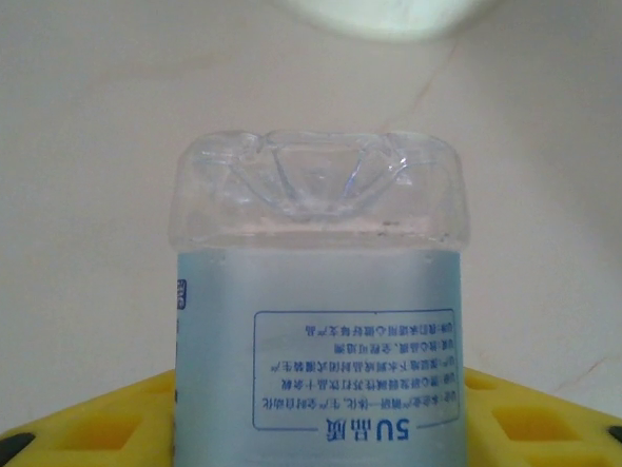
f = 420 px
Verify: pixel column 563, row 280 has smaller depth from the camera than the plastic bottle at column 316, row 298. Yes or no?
no

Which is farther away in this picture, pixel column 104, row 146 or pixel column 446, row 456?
pixel column 104, row 146

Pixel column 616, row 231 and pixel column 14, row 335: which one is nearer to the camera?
pixel column 14, row 335

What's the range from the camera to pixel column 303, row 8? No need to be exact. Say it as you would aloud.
twenty-six centimetres

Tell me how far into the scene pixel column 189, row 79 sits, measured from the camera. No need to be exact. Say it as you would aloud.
twenty-four centimetres

